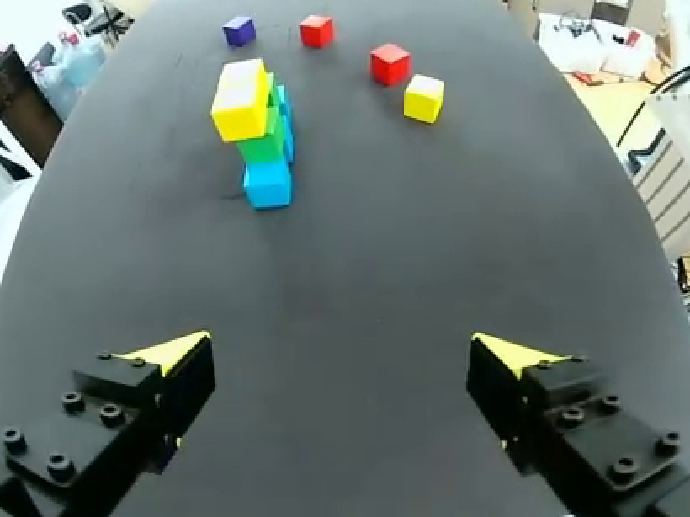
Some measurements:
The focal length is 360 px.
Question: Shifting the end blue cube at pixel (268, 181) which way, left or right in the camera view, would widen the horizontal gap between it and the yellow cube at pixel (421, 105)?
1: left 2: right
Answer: 1

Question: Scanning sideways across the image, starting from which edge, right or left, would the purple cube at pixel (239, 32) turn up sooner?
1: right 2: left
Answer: 2

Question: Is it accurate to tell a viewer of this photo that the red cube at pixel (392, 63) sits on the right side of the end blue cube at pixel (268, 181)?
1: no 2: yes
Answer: 2

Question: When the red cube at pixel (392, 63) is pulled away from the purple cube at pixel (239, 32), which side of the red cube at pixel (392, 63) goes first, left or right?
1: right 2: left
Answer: 1

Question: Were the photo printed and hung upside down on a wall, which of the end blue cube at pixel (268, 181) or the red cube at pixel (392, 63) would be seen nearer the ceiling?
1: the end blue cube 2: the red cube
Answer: 1

